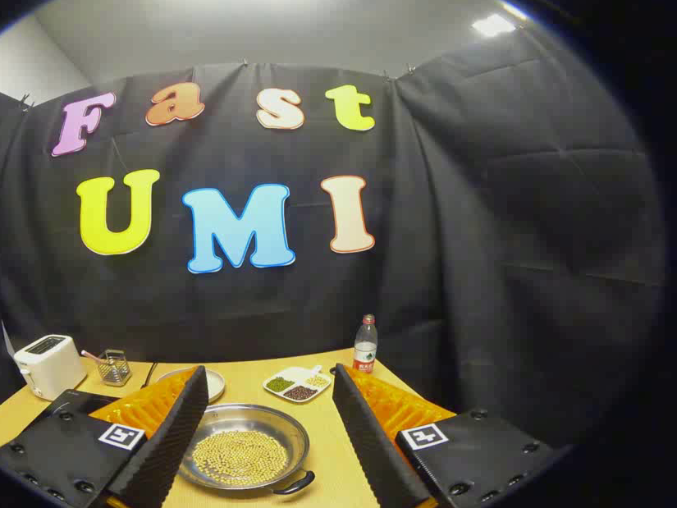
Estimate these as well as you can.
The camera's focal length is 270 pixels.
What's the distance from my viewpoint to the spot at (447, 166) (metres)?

0.908

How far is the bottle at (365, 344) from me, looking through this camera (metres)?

0.676

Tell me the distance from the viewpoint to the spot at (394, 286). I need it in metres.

0.969

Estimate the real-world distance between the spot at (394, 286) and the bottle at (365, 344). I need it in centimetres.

34.9

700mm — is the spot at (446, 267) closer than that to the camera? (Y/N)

N

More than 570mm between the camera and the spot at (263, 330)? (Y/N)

Y

